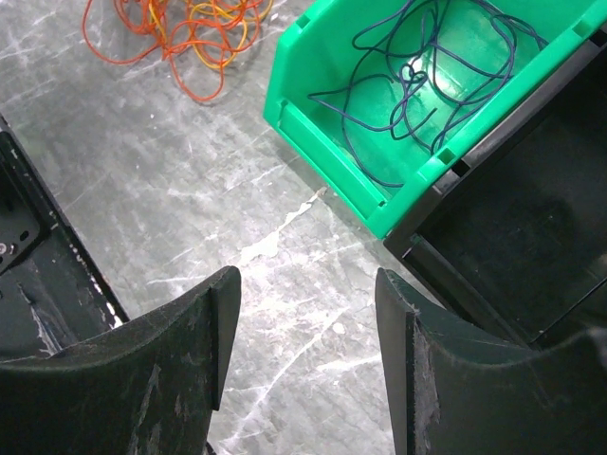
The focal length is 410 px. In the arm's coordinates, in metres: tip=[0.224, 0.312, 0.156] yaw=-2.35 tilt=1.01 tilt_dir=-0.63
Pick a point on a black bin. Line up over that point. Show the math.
Black bin: at (557, 239)
Going straight down, the gripper lands at: (365, 277)
Error right in the picture ≈ 0.124 m
Error up in the picture ≈ 0.024 m
Picture right, in the arm's axes = (cos(yaw), sin(yaw)) = (cos(-2.35), sin(-2.35)) = (-0.703, -0.711)
Picture up, in the arm's axes = (-sin(yaw), cos(yaw)) = (0.711, -0.703)
Move = error right × picture right + error up × picture up = 0.124 × (-0.703, -0.711) + 0.024 × (0.711, -0.703) = (-0.070, -0.105) m
New position = tip + move = (0.224, 0.312) + (-0.070, -0.105) = (0.154, 0.207) m
Distance to move = √((-0.070)² + (-0.105)²) = 0.126 m
Lined up to begin with (within 0.02 m)? 0.126 ≥ 0.02, so no
